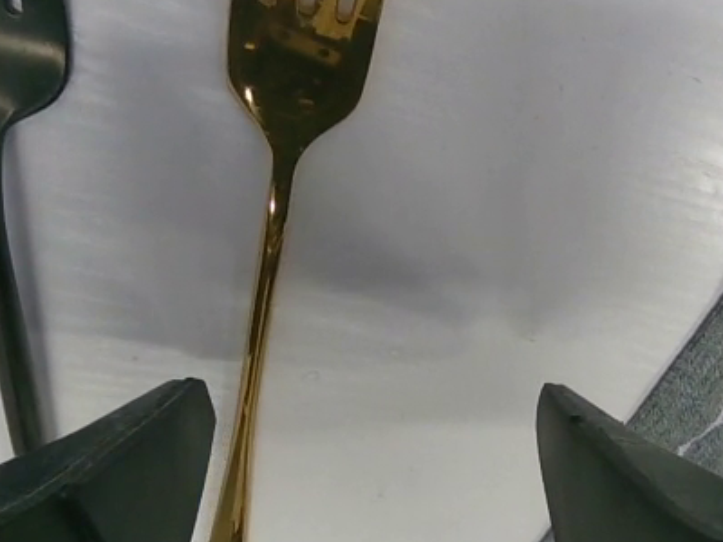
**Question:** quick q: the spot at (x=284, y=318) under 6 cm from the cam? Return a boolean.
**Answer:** false

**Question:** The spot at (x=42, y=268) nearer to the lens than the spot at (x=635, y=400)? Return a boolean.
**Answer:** true

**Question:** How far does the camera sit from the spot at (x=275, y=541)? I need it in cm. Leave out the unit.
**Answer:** 20.4

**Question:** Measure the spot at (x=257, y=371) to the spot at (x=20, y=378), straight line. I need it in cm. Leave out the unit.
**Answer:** 5.0

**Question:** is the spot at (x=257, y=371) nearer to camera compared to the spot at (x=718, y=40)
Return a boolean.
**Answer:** false

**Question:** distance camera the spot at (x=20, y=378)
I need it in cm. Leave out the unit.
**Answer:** 15.1

